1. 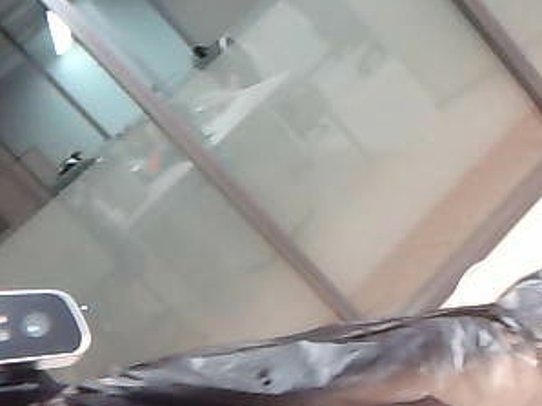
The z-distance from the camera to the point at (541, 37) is 9.4 ft.
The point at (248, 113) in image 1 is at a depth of 8.9 ft.
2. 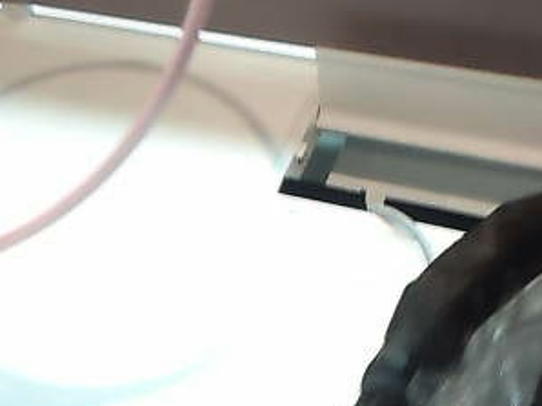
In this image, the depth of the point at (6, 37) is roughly 2.6 ft.
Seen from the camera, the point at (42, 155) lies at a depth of 2.2 ft.
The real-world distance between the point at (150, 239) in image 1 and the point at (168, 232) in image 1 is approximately 0.2 ft.
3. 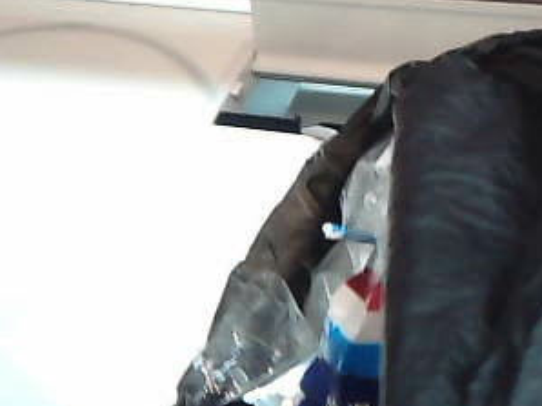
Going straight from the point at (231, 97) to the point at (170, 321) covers 0.7 ft.
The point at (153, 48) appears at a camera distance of 2.3 ft.
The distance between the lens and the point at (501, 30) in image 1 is 9.2 ft.
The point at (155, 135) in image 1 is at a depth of 8.8 ft.
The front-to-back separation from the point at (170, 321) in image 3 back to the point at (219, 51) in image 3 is 0.6 ft.
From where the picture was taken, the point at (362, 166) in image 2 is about 2.0 ft away.
